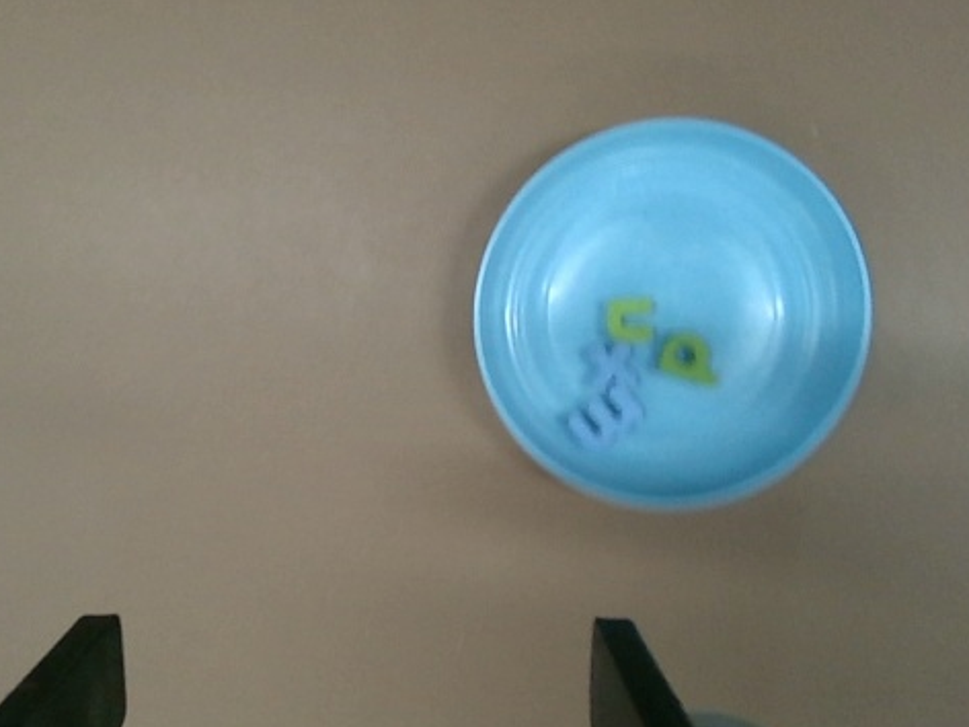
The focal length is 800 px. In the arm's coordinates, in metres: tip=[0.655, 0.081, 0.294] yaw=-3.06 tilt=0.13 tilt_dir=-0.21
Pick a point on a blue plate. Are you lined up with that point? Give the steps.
Blue plate: pixel (694, 218)
Going straight down, the gripper lands at: (453, 444)
Error right in the image: about 0.131 m
Error up in the image: about 0.123 m
Image right, in the arm's axes = (cos(yaw), sin(yaw)) = (cos(-3.06), sin(-3.06)) = (-0.997, -0.082)
Image up, in the arm's axes = (-sin(yaw), cos(yaw)) = (0.082, -0.997)
Move = error right * image right + error up * image up = 0.131 * (-0.997, -0.082) + 0.123 * (0.082, -0.997) = (-0.121, -0.133) m
New position = tip + move = (0.655, 0.081) + (-0.121, -0.133) = (0.534, -0.052) m
Length of the move = sqrt((-0.121)^2 + (-0.133)^2) = 0.180 m
Lined up (within 0.02 m)? 0.180 >= 0.02, so no
